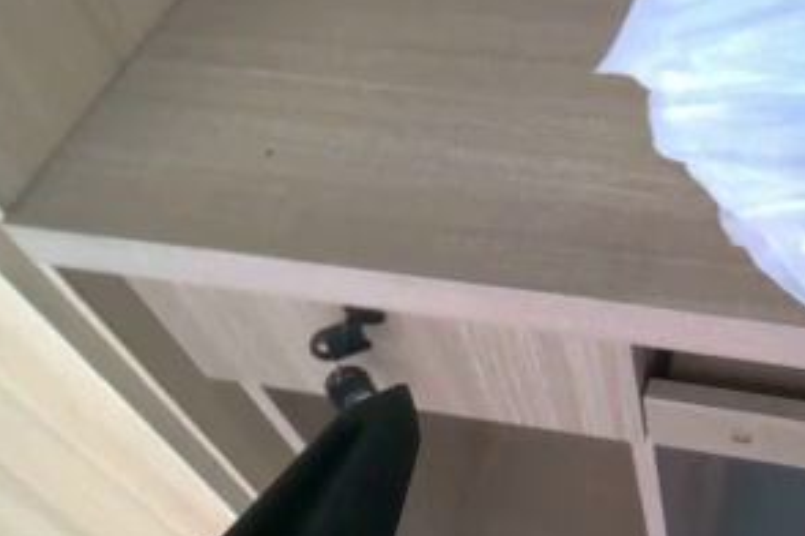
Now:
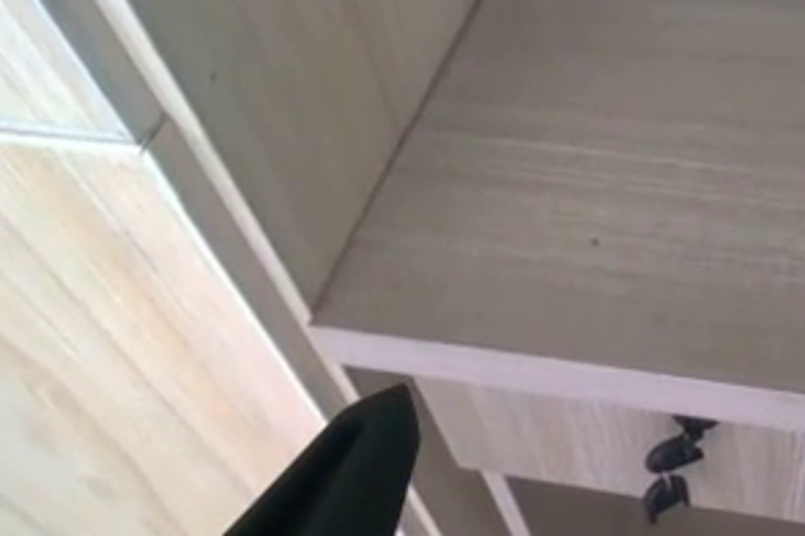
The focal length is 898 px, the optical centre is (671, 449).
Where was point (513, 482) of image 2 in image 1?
[271, 394]
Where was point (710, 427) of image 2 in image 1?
[382, 319]
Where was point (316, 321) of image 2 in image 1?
[7, 220]
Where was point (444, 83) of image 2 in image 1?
[174, 19]
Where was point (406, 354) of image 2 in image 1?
[92, 250]
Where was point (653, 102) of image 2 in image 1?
[356, 33]
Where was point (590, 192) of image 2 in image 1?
[278, 111]
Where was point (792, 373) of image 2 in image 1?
[412, 259]
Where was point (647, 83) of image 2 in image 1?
[356, 17]
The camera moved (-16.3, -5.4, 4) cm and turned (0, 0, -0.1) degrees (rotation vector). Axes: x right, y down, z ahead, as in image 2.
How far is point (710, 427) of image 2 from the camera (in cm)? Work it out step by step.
Match in image 1: (382, 319)
Lens distortion: small
Corrected for the turn = (382, 319) rotated by (0, 0, 0.1) degrees = (382, 318)
Disparity in x = 382 − 710 = -328 px
Pixels from centre = 382 − 671 = -289 px
Depth = (focal length × move right − pixels from centre × move ahead) ÷ disparity = (898 × (-16.3) − (-289) × 4) ÷ (-328) = (-14637.4 − (-1156)) ÷ (-328) = -13481.4 ÷ (-328) = 41.1 cm
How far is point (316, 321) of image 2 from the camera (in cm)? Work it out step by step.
Match in image 1: (7, 220)
Lens distortion: too large to triangulate
Depth by eye ≈ 38.2 cm
